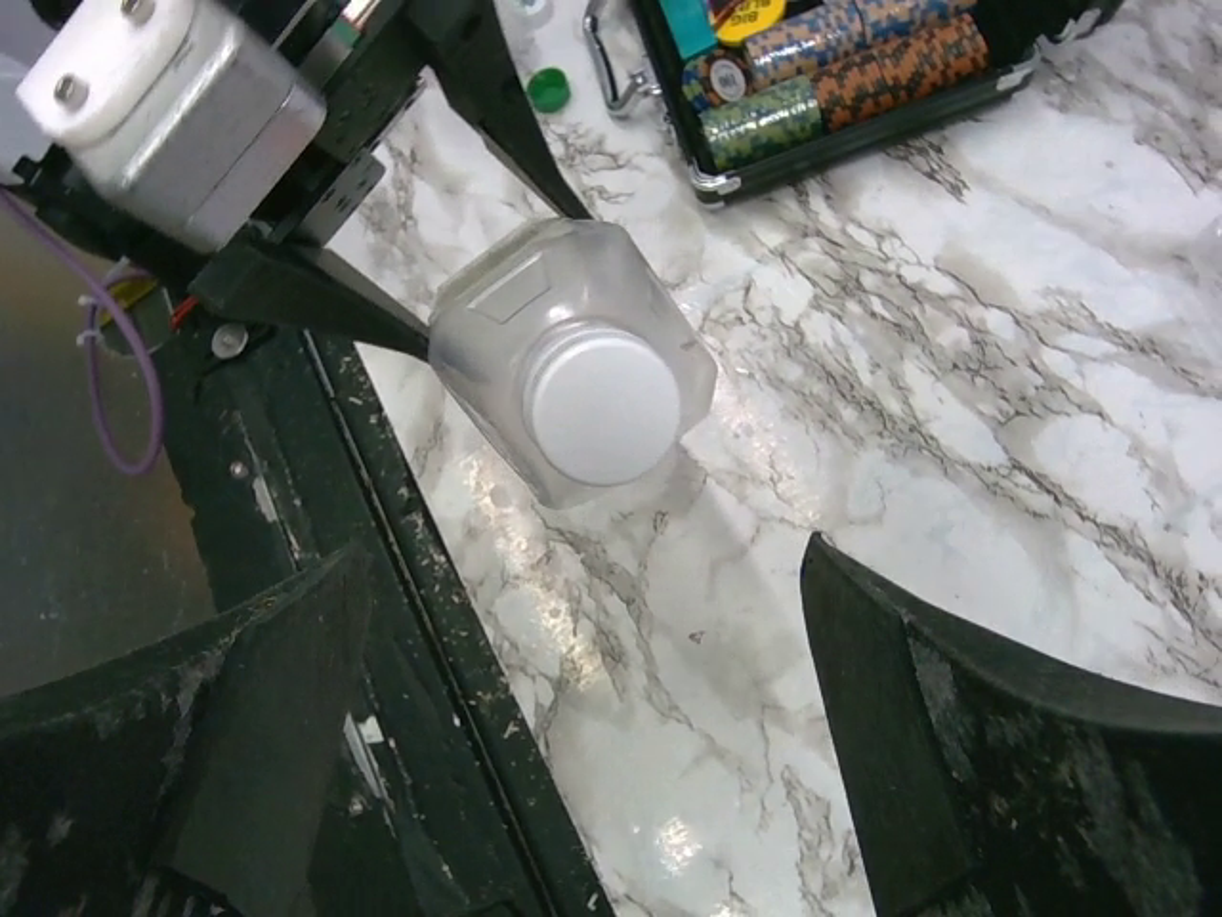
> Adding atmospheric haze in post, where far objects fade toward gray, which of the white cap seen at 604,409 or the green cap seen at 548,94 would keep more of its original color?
the white cap
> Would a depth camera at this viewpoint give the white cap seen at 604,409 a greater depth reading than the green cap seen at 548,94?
no
